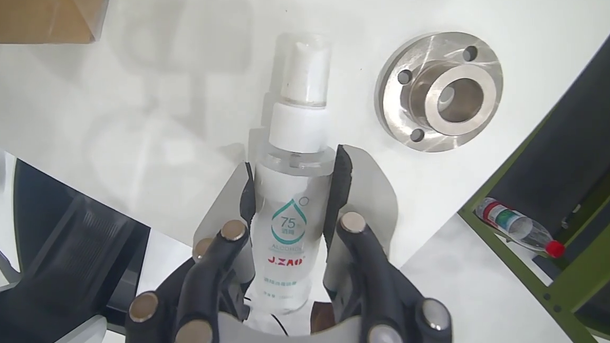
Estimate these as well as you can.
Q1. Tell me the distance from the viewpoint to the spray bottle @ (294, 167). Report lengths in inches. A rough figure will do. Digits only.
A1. 4

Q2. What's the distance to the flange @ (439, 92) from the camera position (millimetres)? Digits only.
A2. 103

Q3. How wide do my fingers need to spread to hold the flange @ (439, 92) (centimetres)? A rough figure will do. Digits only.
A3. 6

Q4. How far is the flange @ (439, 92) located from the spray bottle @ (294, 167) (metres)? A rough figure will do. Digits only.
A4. 0.07

